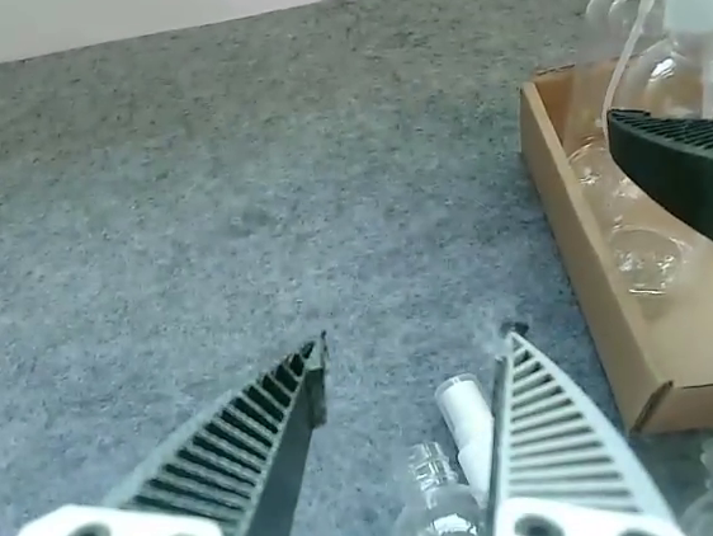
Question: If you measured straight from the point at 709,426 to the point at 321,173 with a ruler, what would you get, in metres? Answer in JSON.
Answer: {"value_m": 0.199}

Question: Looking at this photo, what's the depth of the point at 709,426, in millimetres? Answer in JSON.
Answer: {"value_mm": 192}

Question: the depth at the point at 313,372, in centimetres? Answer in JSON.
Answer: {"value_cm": 12.0}

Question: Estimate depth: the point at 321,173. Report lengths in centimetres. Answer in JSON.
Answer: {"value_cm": 29.9}

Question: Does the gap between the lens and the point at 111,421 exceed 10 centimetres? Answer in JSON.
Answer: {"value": true}

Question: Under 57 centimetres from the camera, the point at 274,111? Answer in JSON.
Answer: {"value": true}

